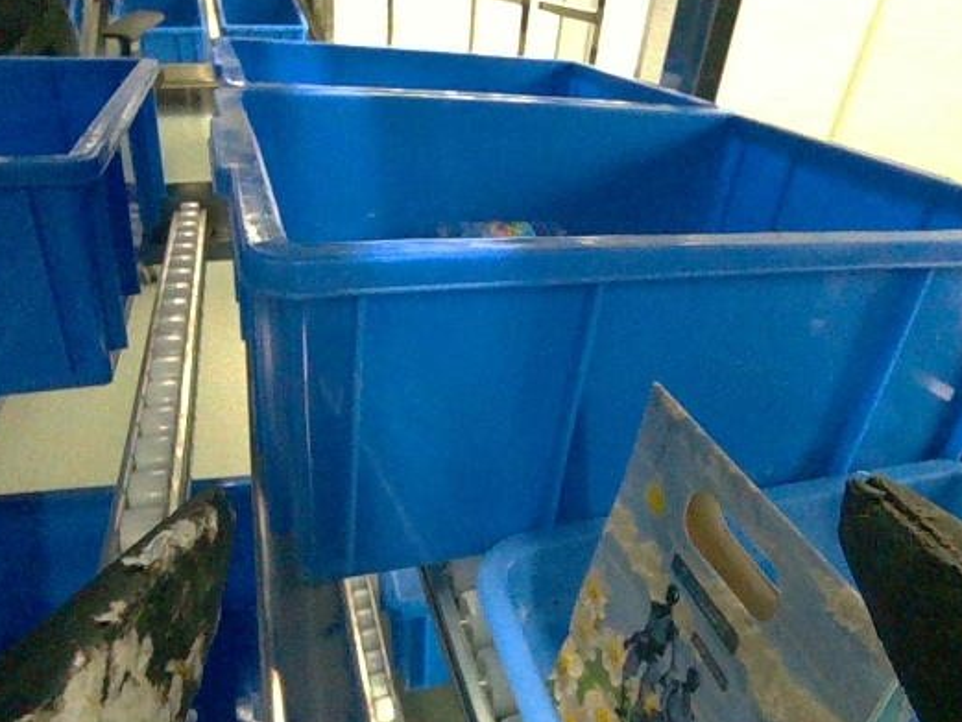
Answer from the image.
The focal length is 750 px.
gripper advance to level with the flower-printed bag near <711, 656>: 7.3 centimeters
horizontal and vertical end effector correction for the flower-printed bag near <711, 656>: Right 6.4 centimeters and down 13.1 centimeters
